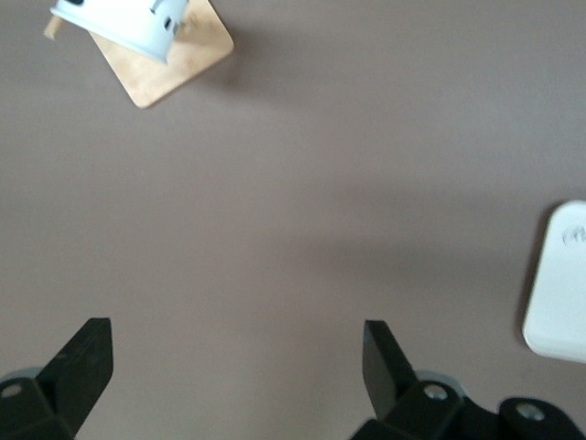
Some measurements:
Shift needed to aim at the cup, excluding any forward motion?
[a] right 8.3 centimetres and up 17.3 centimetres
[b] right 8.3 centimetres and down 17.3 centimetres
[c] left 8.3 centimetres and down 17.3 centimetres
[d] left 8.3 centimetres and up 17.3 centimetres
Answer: d
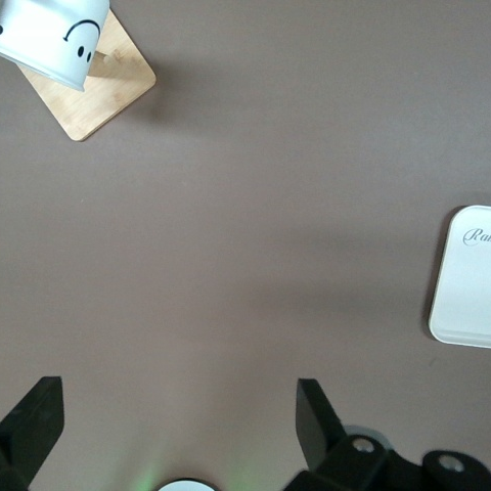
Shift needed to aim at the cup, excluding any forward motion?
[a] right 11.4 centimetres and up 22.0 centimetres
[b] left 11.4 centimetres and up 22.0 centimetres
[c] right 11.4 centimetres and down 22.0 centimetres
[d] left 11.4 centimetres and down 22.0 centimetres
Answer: b
